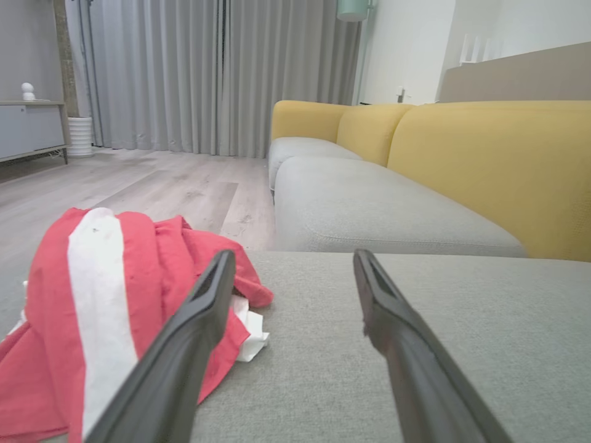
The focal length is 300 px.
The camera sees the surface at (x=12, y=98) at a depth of 227 cm.
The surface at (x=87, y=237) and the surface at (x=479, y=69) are 178 cm apart.
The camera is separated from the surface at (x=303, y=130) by 280 cm.
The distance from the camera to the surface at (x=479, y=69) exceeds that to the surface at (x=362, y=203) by 68 cm.
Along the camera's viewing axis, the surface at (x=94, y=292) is 20 cm out.
